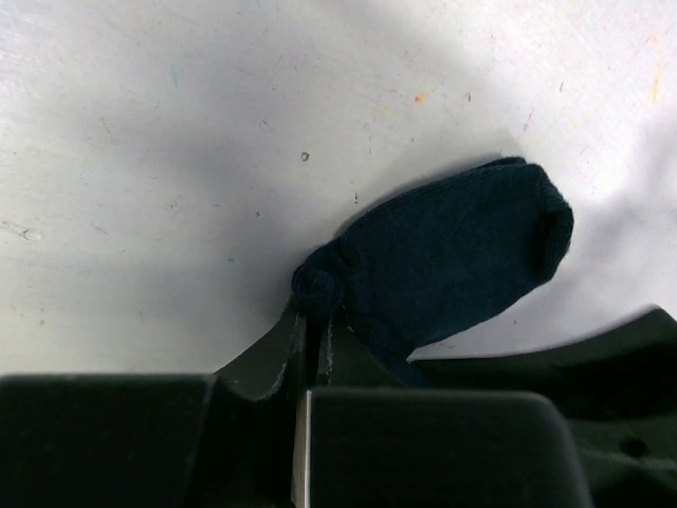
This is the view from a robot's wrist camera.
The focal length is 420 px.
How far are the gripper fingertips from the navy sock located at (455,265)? 6 cm
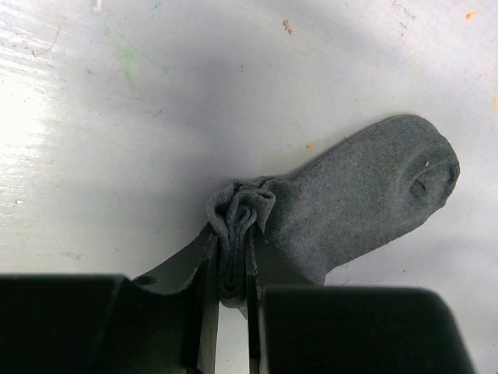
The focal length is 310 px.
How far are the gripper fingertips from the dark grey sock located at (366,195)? 8 cm
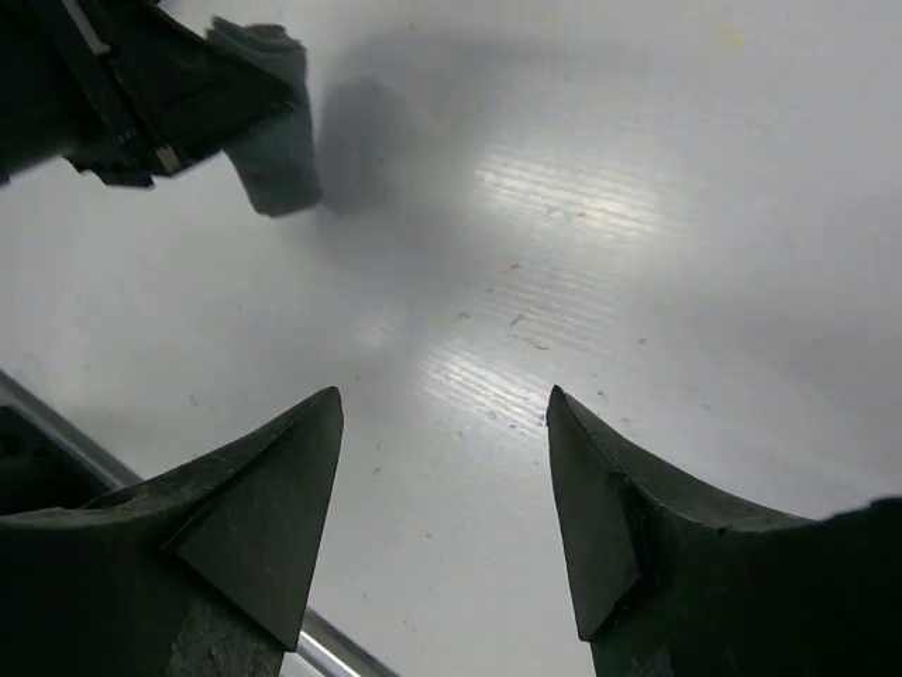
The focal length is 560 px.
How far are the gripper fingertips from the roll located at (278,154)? 20 cm
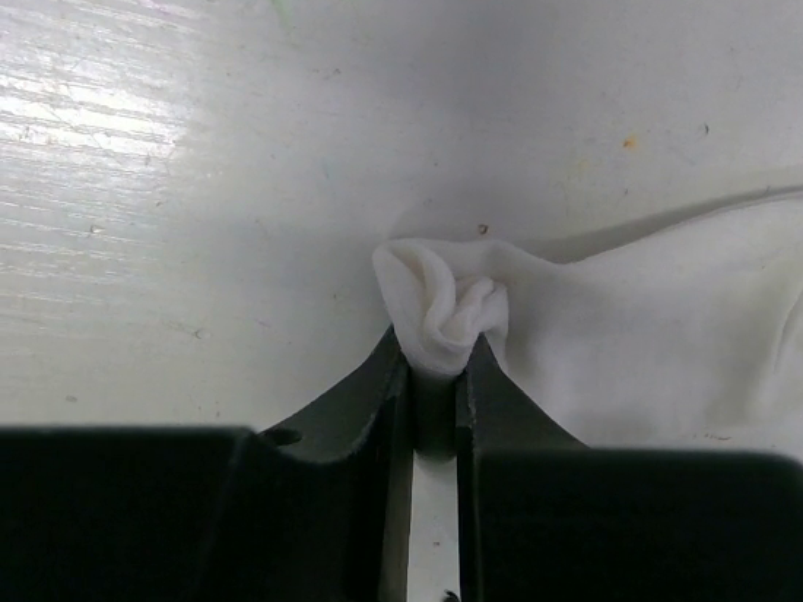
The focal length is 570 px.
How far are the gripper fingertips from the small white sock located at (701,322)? 9 cm
